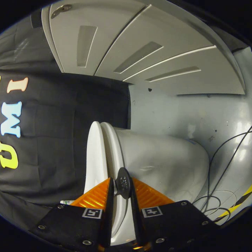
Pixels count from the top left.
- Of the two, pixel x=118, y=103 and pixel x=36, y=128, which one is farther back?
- That would be pixel x=118, y=103.
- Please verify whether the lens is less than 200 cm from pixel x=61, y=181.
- yes
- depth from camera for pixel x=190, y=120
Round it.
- I'd estimate 54 cm.
